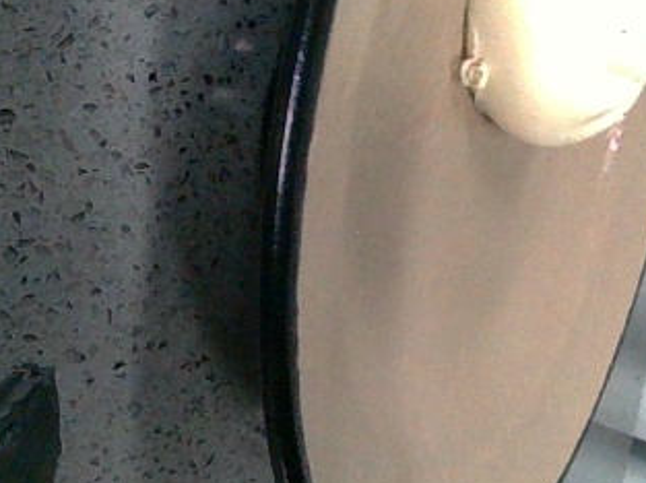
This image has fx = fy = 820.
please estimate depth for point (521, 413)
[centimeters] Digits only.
23.1
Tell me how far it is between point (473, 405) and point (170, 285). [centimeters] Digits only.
9.9
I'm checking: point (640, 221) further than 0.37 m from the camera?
No.
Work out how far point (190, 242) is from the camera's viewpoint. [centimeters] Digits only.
15.7
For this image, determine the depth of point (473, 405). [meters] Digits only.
0.218
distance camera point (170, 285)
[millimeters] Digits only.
155
